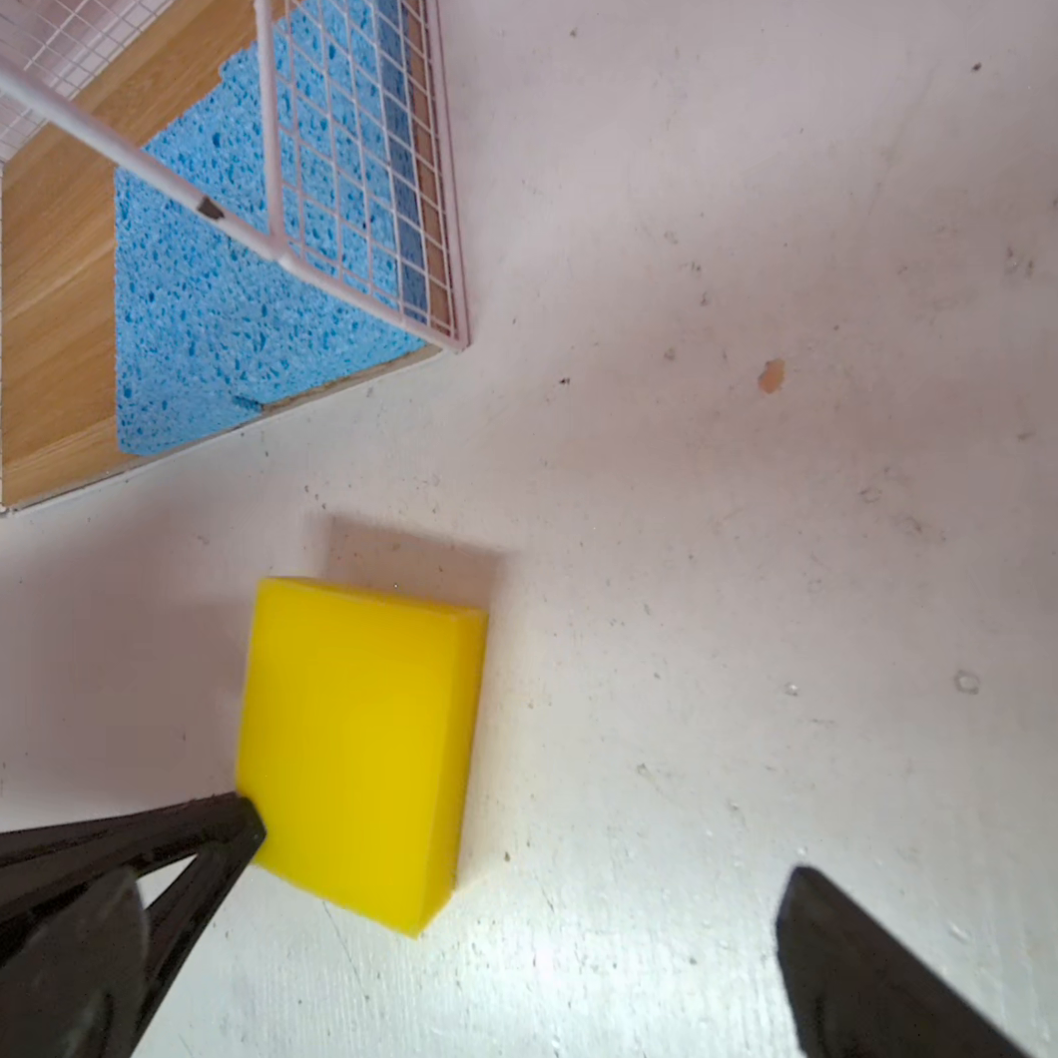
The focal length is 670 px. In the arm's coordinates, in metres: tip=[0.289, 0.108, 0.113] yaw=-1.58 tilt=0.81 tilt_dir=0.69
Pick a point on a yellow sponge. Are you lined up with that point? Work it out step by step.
Yellow sponge: at (365, 665)
Where the gripper would land, going straight down: (656, 766)
Error right in the image ≈ -0.075 m
Error up in the image ≈ 0.024 m
Image right, in the arm's axes = (cos(yaw), sin(yaw)) = (cos(-1.58), sin(-1.58)) = (-0.009, -1.000)
Image up, in the arm's axes = (-sin(yaw), cos(yaw)) = (1.000, -0.009)
Move = error right * image right + error up * image up = -0.075 * (-0.009, -1.000) + 0.024 * (1.000, -0.009) = (0.025, 0.075) m
New position = tip + move = (0.289, 0.108) + (0.025, 0.075) = (0.314, 0.183) m
Distance to move = sqrt(0.025^2 + 0.075^2) = 0.079 m
Lined up (within 0.02 m)? 0.079 >= 0.02, so no
